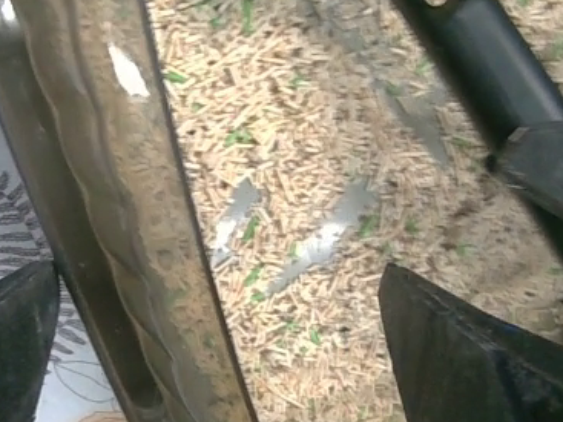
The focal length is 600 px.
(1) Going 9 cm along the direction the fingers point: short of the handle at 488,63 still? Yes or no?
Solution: No.
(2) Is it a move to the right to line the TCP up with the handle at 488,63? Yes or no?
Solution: Yes.
